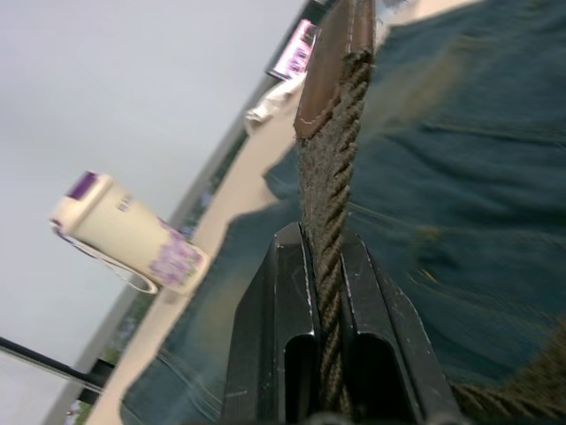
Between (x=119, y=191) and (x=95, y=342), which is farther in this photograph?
(x=95, y=342)

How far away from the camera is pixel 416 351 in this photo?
5.9 centimetres

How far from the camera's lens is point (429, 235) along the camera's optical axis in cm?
21.6

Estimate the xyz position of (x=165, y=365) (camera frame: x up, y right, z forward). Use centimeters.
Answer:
(-16.1, -12.4, 36.6)

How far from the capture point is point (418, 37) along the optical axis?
0.421 meters

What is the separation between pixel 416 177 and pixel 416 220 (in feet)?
0.142

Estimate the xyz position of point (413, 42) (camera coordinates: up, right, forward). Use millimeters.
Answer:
(207, 159, 423)

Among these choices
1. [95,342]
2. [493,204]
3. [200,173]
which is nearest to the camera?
[493,204]

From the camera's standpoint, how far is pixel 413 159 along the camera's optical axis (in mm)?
277

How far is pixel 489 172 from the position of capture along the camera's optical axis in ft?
0.711

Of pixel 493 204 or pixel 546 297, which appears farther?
pixel 493 204

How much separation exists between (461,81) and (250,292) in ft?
1.008

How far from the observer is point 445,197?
22.8 centimetres

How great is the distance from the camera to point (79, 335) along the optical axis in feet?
1.858

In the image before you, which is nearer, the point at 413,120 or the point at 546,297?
the point at 546,297

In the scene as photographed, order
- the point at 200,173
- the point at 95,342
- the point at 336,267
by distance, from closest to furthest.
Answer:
1. the point at 336,267
2. the point at 95,342
3. the point at 200,173

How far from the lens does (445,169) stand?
0.245 meters

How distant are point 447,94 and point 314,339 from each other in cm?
30.5

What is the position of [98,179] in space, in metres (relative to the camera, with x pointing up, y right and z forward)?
(0.035, -0.199, 0.374)

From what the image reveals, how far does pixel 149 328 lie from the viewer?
46.8 centimetres

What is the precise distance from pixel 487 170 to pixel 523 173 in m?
0.022

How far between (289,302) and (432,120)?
0.911ft
